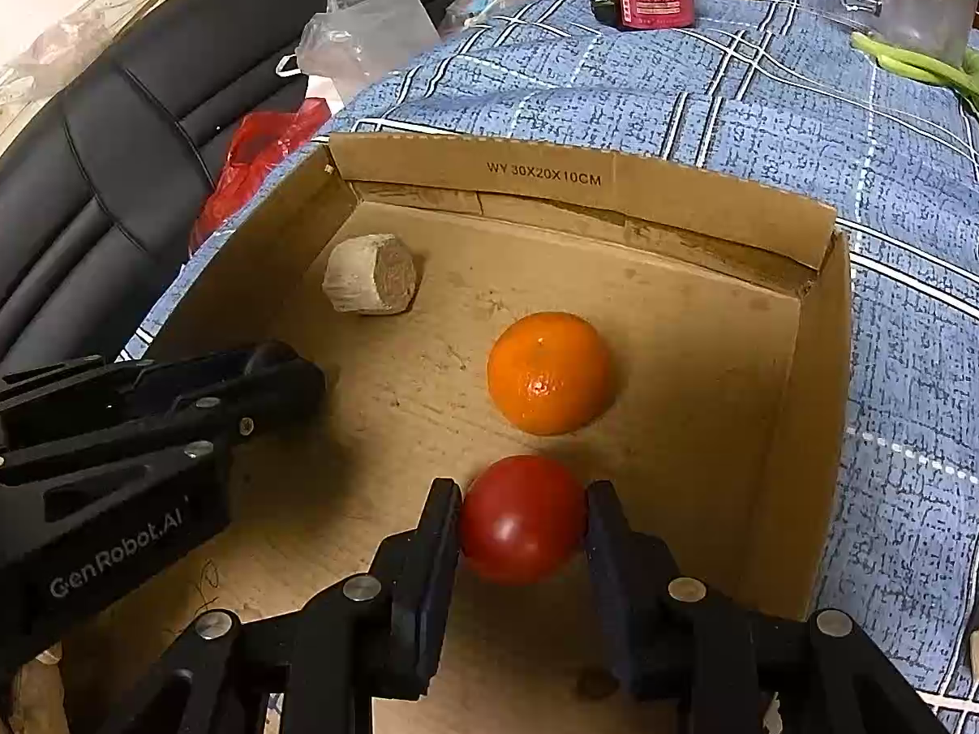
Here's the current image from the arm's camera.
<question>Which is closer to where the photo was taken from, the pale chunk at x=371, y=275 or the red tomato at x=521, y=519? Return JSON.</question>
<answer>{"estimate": "red tomato"}</answer>
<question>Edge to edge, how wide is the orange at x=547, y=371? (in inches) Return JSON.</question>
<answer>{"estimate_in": 1.4}</answer>
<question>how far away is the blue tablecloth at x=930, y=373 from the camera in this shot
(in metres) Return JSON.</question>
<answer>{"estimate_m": 0.127}</answer>
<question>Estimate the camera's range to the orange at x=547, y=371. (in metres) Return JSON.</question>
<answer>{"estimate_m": 0.125}</answer>
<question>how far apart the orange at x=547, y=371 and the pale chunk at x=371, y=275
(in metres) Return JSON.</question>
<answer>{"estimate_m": 0.069}</answer>
